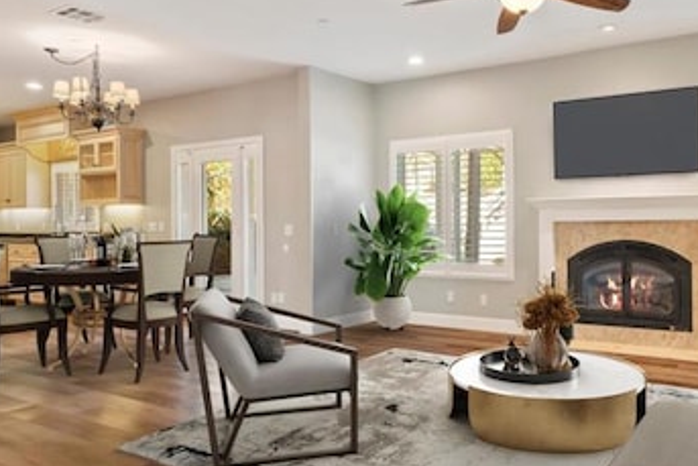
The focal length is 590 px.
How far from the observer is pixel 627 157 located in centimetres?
540

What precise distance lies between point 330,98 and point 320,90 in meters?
0.18

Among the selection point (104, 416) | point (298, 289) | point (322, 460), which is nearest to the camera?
point (322, 460)

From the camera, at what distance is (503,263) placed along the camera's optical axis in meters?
6.33

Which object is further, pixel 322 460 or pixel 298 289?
pixel 298 289

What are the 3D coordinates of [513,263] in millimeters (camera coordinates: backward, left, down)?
(-6239, -1808, 329)

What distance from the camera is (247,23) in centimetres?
525

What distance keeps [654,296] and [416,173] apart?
3.06m

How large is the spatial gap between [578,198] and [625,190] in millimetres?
458

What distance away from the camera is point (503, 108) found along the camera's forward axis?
6.33m

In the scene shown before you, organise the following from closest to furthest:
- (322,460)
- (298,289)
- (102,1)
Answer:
(322,460), (102,1), (298,289)

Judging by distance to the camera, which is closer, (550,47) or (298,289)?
(550,47)

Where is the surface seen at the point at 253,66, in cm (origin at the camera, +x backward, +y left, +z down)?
(-673, 99, -183)

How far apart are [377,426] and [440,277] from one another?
352 cm

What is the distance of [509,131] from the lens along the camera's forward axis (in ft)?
20.6

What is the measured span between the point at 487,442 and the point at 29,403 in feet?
10.2

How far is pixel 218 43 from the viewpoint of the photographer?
19.3ft

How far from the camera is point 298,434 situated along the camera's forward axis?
3494 mm

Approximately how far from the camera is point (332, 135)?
273 inches

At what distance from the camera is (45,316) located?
5.32 meters

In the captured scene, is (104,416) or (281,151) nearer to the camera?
(104,416)

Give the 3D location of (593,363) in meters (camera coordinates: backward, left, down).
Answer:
(-3.50, -1.52, 0.81)

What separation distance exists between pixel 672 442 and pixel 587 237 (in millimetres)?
4077
